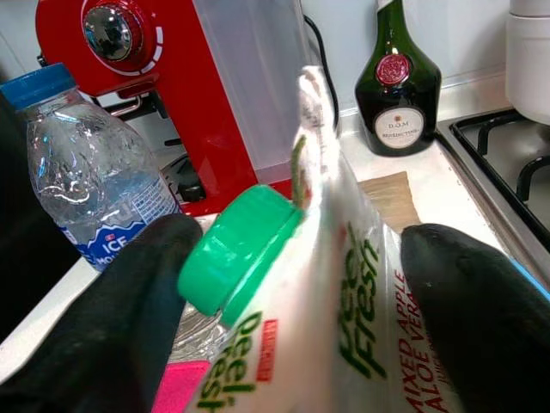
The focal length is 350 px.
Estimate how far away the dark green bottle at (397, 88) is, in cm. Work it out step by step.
Actual span ≈ 14.1 cm
Opposite edges: (389, 156), (405, 22)
Apparent span = √((405 − 389)² + (156 − 22)²) = 135 px
Depth = focal length × actual span / apparent span = 350 × 14.1 / 135 = 36.6 cm
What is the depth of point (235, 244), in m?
0.068
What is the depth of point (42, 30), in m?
0.290
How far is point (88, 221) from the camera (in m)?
0.177
